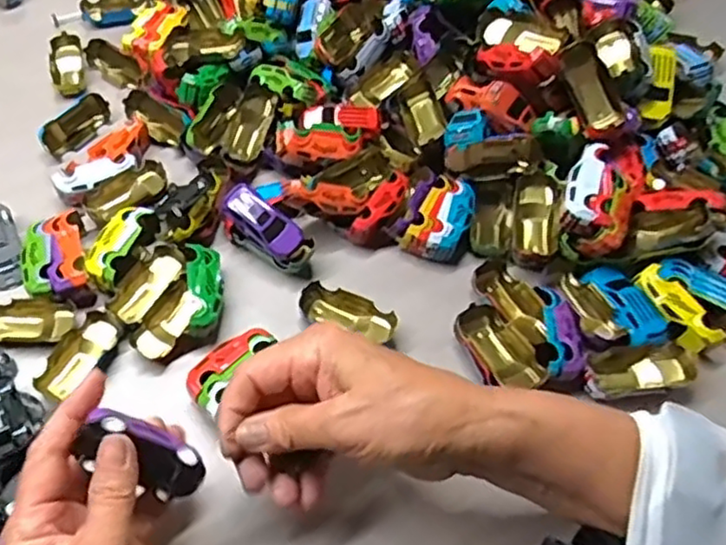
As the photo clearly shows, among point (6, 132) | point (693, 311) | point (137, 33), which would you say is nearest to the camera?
point (693, 311)

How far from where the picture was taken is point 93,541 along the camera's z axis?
271mm

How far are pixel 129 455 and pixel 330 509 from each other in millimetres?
138

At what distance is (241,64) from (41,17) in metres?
0.220

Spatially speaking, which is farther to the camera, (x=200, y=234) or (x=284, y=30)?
(x=284, y=30)

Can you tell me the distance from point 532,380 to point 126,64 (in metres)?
0.420

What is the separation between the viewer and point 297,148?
48.7cm

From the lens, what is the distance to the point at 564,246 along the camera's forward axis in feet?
1.590

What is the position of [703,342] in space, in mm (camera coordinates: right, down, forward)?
(208, 43, 464)

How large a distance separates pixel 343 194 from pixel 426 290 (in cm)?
8.9

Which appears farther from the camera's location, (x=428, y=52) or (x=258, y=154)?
(x=428, y=52)

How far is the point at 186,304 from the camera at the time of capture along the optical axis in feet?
1.466

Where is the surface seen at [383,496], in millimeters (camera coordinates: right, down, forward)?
(10, 131, 401)

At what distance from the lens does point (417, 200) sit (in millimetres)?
501

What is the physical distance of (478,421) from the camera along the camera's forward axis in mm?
316

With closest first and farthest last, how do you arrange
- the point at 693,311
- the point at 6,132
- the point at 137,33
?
the point at 693,311, the point at 6,132, the point at 137,33

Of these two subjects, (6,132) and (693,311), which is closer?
(693,311)

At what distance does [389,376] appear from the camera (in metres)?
0.316

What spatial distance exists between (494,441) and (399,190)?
0.742ft

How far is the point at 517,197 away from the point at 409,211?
0.265 feet

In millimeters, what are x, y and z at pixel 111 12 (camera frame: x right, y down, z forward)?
(-234, -243, 595)

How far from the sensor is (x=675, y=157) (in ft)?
1.733

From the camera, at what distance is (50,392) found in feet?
1.316
